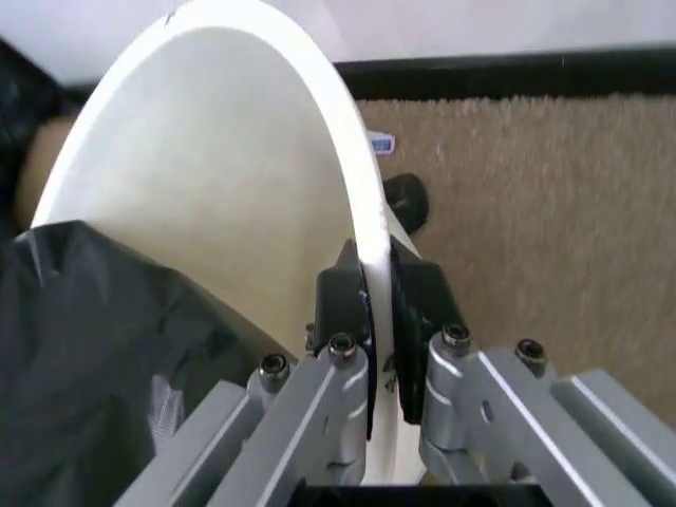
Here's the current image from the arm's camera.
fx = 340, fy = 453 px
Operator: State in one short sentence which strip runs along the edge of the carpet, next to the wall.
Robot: A black strip runs between the carpet and the pale wall.
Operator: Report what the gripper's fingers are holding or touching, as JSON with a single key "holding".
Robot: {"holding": "rim of a large white rounded object"}
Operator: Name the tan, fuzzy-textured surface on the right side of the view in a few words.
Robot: A carpet
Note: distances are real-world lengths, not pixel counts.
Operator: Give me the direct distance from point x=194, y=192 to point x=608, y=87. Answer in a sentence.
Robot: The real-world distance between point x=194, y=192 and point x=608, y=87 is approximately 39.6 centimetres.
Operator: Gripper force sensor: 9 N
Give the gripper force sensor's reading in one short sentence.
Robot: The gripper force sensor reads 9 N.
Operator: Could you estimate how far the bin at x=212, y=191 is from the camera? Answer in a sentence.
Robot: From the lens, the bin at x=212, y=191 is about 22.6 centimetres away.
Operator: Let me know the depth of point x=472, y=35. Answer in a sentence.
Robot: Measured from the camera, point x=472, y=35 is 34.0 centimetres away.
